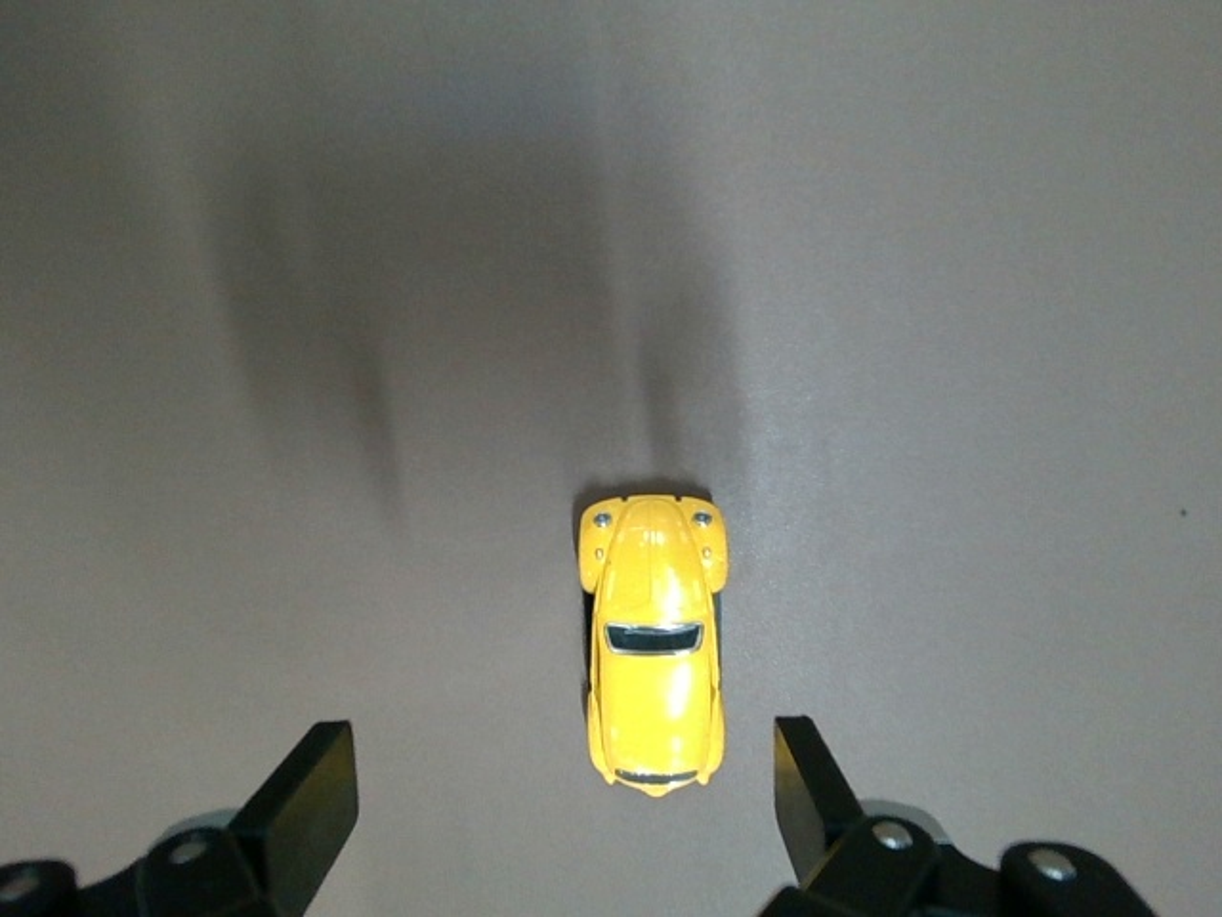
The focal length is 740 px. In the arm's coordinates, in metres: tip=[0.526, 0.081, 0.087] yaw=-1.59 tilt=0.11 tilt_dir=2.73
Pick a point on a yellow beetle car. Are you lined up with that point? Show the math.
Yellow beetle car: pixel (652, 553)
Spot straight below the gripper: (585, 621)
Gap right in the picture ~ 0.020 m
Gap up in the picture ~ 0.021 m
Picture right, in the arm's axes = (cos(yaw), sin(yaw)) = (cos(-1.59), sin(-1.59)) = (-0.019, -1.000)
Picture up, in the arm's axes = (-sin(yaw), cos(yaw)) = (1.000, -0.019)
Move = gap right * picture right + gap up * picture up = 0.020 * (-0.019, -1.000) + 0.021 * (1.000, -0.019) = (0.021, -0.020) m
Target = tip + move = (0.526, 0.081) + (0.021, -0.020) = (0.547, 0.061) m
Distance to move = sqrt(0.021**2 + (-0.020)**2) = 0.029 m
Lined up (within 0.02 m)? 0.029 >= 0.02, so no
